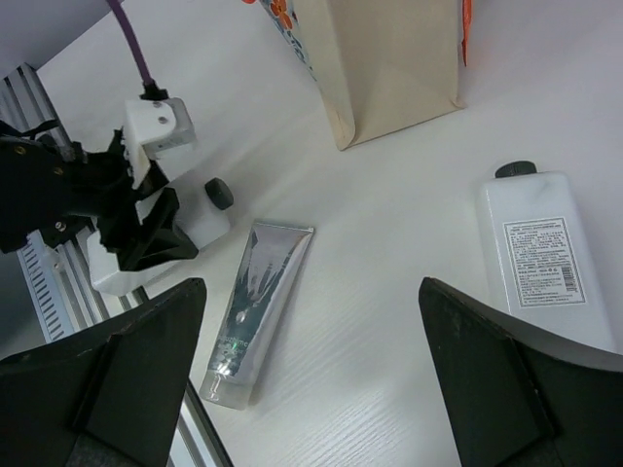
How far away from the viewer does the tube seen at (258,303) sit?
Approx. 386 millimetres
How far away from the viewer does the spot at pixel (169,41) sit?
Approx. 603 millimetres
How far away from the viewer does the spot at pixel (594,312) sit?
Approx. 293 millimetres
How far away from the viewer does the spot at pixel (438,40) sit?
Approx. 354 millimetres
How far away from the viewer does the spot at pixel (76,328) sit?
Approx. 467 millimetres
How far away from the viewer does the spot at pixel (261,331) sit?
Approx. 372 millimetres
